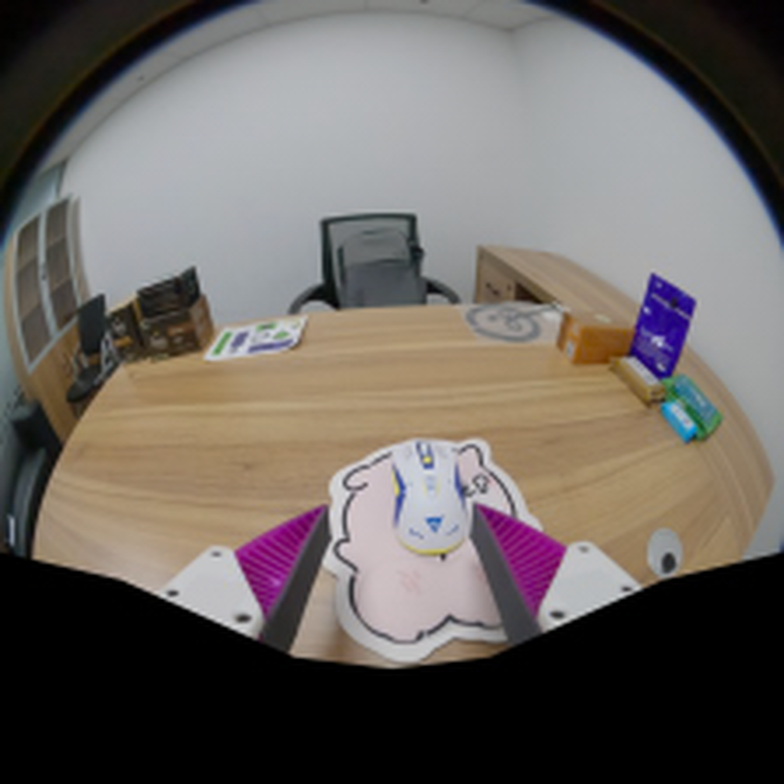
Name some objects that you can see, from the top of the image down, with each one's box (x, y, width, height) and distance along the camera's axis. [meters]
- black mesh office chair: [287, 214, 171, 101]; 1.141 m
- wooden cabinet: [476, 248, 74, 56]; 1.172 m
- brown cardboard box: [140, 294, 74, 63]; 0.510 m
- brown small box: [556, 312, 78, 52]; 0.447 m
- colorful paper sheet: [203, 315, 105, 45]; 0.567 m
- brown small box: [609, 357, 56, 49]; 0.415 m
- white computer mouse: [392, 441, 77, 115]; 0.236 m

